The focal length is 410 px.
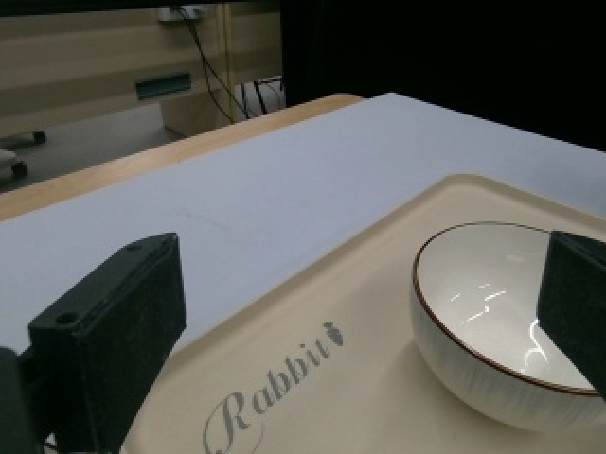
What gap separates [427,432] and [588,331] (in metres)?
0.147

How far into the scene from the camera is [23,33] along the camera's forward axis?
1104mm

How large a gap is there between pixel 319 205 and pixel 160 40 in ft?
4.072

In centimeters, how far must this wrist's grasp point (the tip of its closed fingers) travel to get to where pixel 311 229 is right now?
23.5

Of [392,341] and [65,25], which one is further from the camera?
[65,25]

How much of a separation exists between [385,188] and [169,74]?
1261mm

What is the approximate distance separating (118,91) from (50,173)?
1.723 ft

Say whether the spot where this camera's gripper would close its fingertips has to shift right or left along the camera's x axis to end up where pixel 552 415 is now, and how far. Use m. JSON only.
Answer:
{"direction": "right", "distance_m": 0.084}

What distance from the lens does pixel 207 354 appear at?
23.6cm

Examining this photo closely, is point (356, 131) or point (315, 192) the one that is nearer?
point (315, 192)

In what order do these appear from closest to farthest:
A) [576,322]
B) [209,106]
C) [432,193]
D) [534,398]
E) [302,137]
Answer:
[576,322] → [534,398] → [432,193] → [302,137] → [209,106]

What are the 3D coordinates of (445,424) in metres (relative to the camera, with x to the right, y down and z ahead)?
(0.073, 0.100, 0.205)

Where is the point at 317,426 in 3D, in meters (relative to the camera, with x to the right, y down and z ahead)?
(0.007, 0.099, 0.204)

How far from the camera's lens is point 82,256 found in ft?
1.024

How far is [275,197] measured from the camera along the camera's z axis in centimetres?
38.9

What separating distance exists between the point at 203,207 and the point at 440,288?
22.5cm

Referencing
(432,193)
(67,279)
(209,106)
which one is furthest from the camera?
(209,106)

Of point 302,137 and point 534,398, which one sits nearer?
point 534,398

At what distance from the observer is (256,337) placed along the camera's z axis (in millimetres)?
249

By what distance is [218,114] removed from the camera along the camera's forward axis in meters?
1.631

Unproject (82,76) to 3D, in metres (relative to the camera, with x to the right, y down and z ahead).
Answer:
(-0.663, -0.454, 1.252)

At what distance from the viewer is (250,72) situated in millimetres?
1636

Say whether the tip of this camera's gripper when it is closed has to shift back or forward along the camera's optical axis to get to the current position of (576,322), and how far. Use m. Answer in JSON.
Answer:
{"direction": "back", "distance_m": 0.031}

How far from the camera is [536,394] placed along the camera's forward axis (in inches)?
6.03

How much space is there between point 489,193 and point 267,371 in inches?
11.45

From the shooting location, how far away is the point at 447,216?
0.366 metres

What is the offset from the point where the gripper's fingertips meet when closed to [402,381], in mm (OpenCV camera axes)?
(42, 78, 112)
